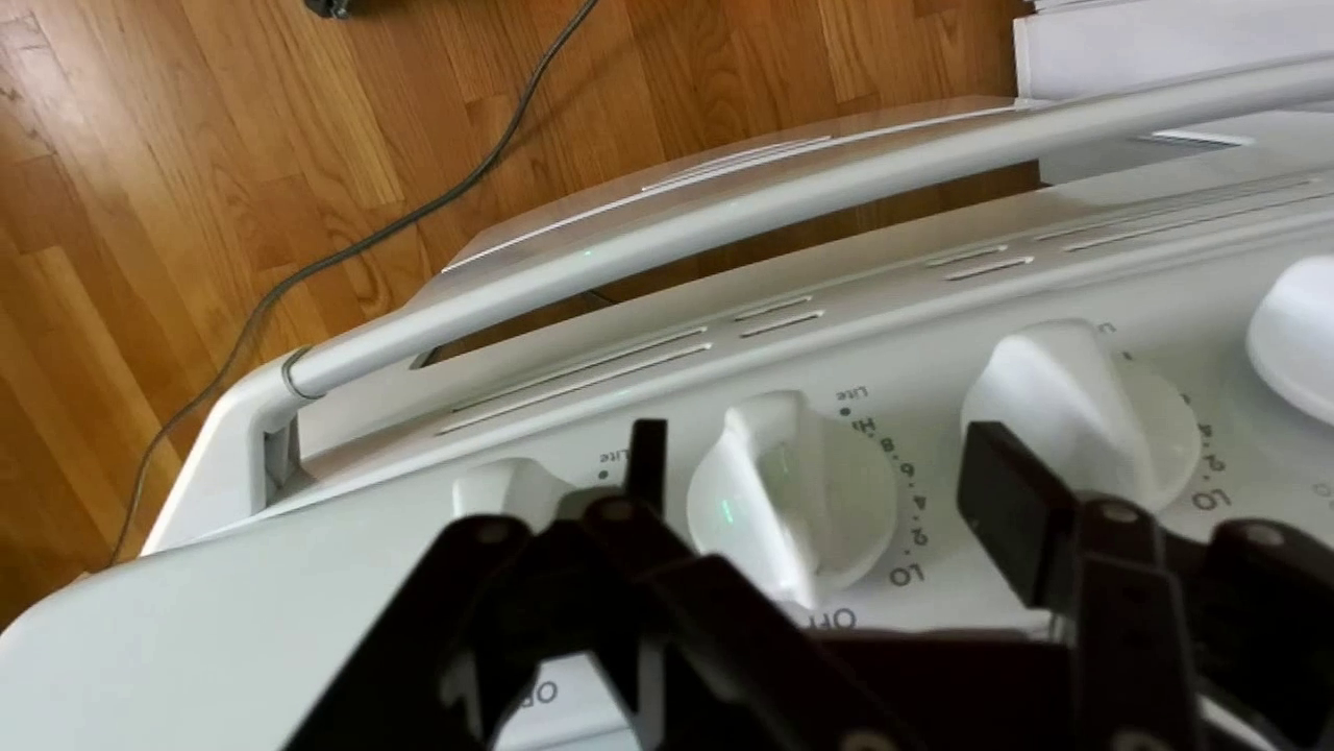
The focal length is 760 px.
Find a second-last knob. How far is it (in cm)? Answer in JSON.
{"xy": [785, 501], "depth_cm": 17.0}
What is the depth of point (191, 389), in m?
1.112
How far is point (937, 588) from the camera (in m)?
0.174
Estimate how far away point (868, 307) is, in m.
0.275
